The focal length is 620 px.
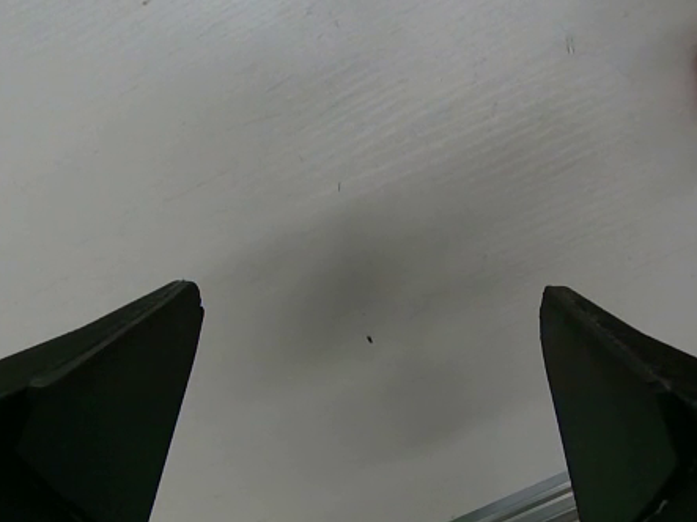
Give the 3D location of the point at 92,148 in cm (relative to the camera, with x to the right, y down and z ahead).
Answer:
(-10.8, -4.8, 26.6)

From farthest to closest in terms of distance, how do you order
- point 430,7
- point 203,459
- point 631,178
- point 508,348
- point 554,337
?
point 203,459 > point 508,348 > point 631,178 > point 430,7 > point 554,337

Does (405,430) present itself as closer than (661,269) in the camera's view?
No

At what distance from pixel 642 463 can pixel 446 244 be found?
195 mm

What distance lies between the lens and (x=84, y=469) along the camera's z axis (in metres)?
0.10

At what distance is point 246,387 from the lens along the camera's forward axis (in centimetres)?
30.8

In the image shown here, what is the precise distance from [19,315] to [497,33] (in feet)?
0.81

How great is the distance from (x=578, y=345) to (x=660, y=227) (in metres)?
0.19

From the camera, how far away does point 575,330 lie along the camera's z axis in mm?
119

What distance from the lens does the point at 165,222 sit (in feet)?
0.91

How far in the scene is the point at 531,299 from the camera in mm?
289

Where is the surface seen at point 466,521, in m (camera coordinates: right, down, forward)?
(0.065, 0.142, 0.339)

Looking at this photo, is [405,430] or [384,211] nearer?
[384,211]

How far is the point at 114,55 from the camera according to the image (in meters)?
0.25

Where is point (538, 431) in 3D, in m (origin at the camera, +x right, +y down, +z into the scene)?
(0.098, 0.088, 0.317)

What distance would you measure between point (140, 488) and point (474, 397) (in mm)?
214

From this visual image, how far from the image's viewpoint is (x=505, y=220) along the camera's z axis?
0.28 metres

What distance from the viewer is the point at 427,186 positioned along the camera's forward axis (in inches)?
10.62

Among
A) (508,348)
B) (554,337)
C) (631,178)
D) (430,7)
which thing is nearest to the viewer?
(554,337)

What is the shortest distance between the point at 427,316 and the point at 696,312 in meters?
0.13

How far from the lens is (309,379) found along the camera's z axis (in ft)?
1.00

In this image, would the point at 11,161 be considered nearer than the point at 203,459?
Yes

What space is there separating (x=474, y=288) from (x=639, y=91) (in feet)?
0.37
